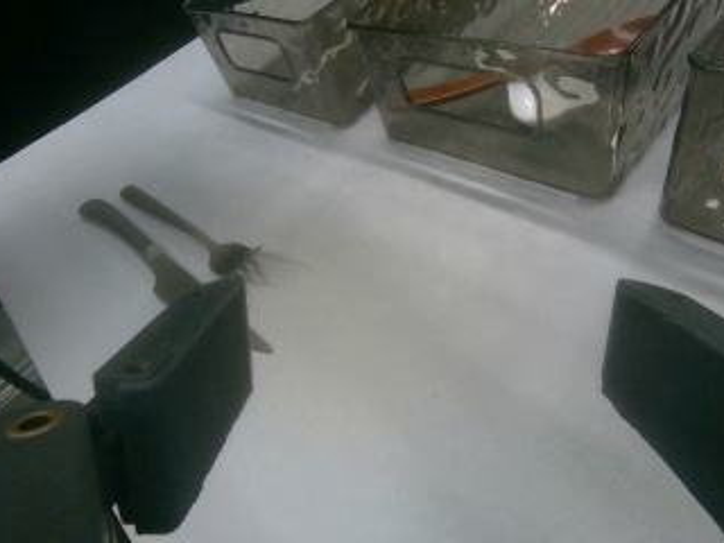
**checking depth order, pixel (148, 383) or pixel (546, 53) nearer the camera? Use a full sentence.**
For pixel (148, 383) versus pixel (546, 53), closer to the camera is pixel (148, 383).

**Along the viewing direction, how far away is pixel (270, 507)? A rough figure will do. Use a full sentence.**
The z-distance from the camera to pixel (270, 507) is 190 millimetres.

**Give me the range from the camera to pixel (421, 84). A rough figure will do. Use a full sentence.**
In camera coordinates, pixel (421, 84) has a depth of 259 millimetres.

**Camera distance of pixel (299, 111)? A rough figure will do. Use a full sentence.**
The estimated depth of pixel (299, 111) from the camera is 367 millimetres.

**Hey, which is nearer the camera, pixel (557, 143) or pixel (184, 53)? Use a full sentence.**
Between pixel (557, 143) and pixel (184, 53), the one that comes first in depth is pixel (557, 143).

